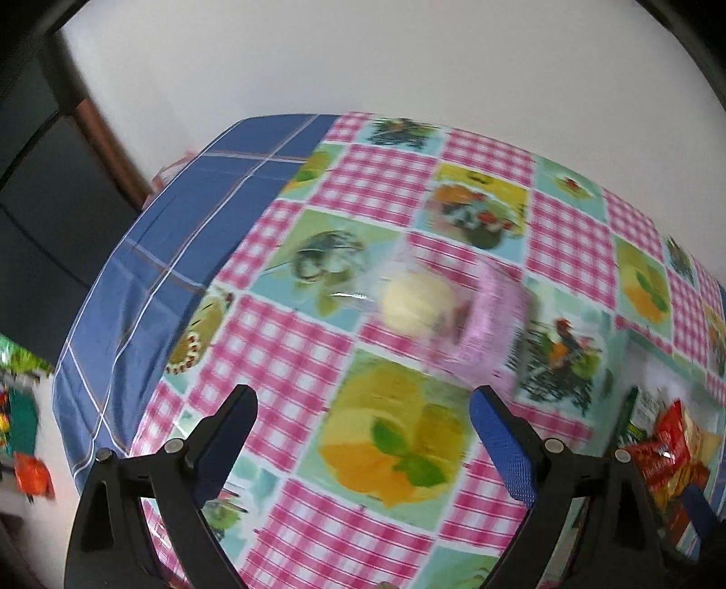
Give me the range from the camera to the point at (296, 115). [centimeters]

42.7

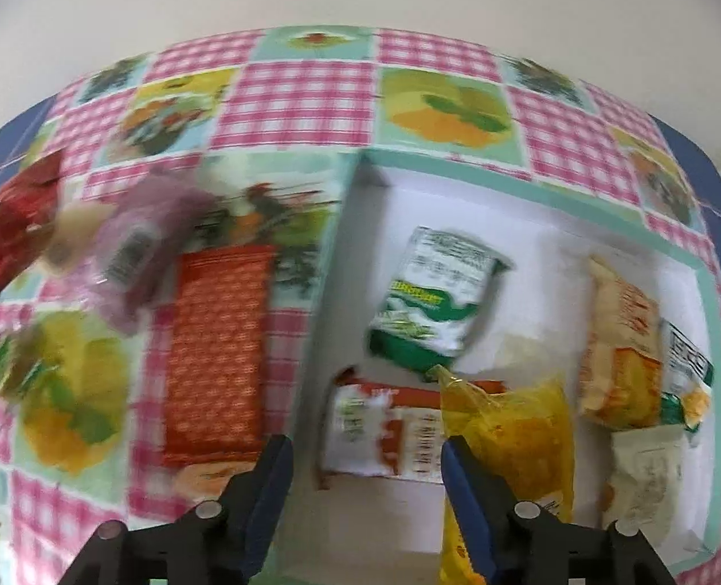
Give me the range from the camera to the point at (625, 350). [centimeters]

14.3

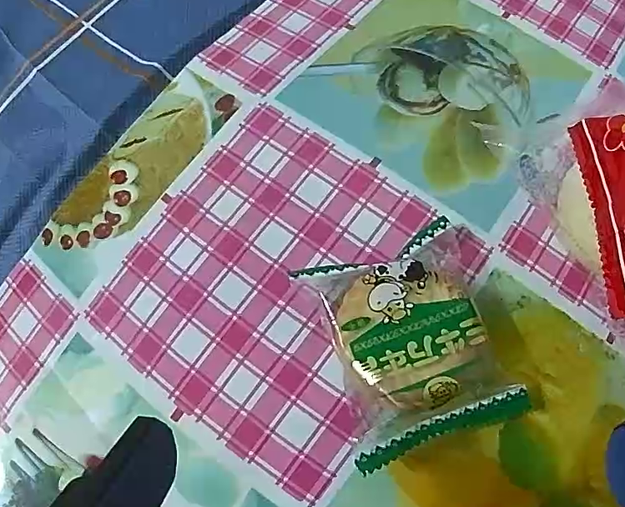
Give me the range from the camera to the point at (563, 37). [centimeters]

23.0

